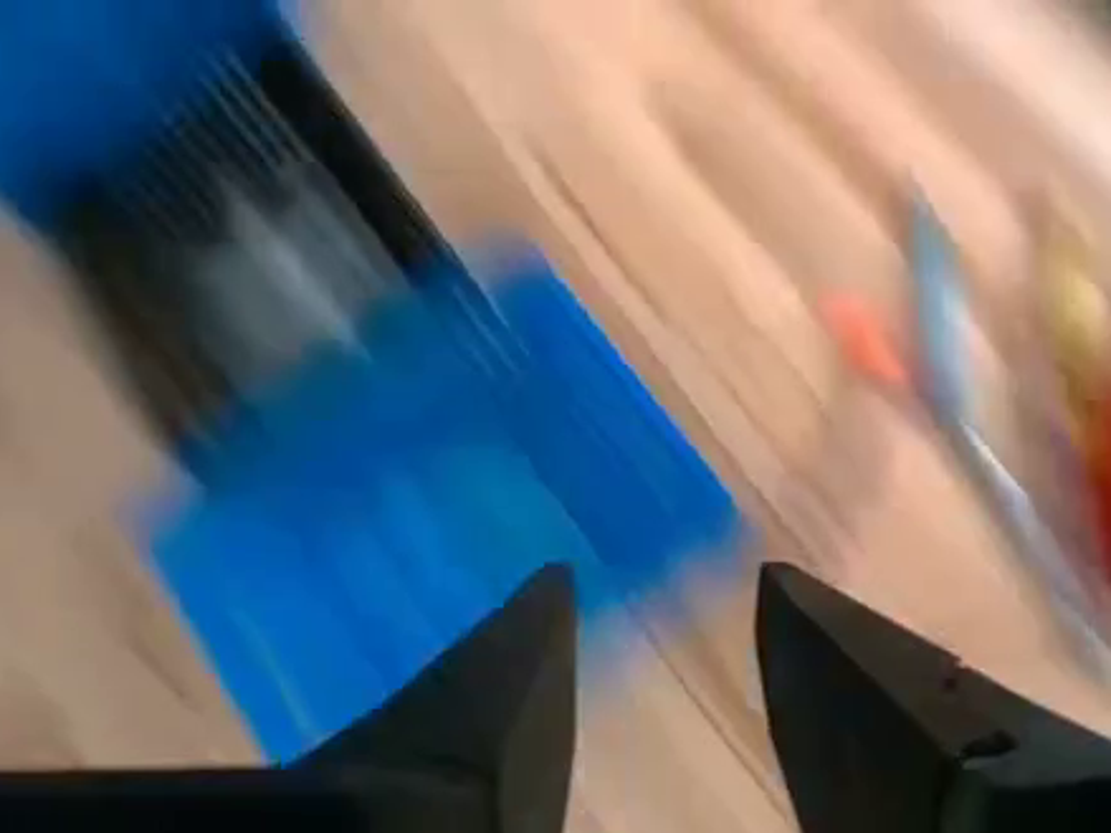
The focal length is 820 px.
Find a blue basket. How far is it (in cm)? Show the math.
Pixel: (469, 457)
Edges: (196, 627), (636, 377)
Span in pixels = √((636 - 196)² + (627 - 377)²) = 506 px
Real span ≈ 15.2 cm
Distance = focal length · real span / span in pixels = 820 · 15.2 / 506 = 24.6 cm
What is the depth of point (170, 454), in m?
0.313
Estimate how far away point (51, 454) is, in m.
0.317
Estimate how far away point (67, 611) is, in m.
0.305
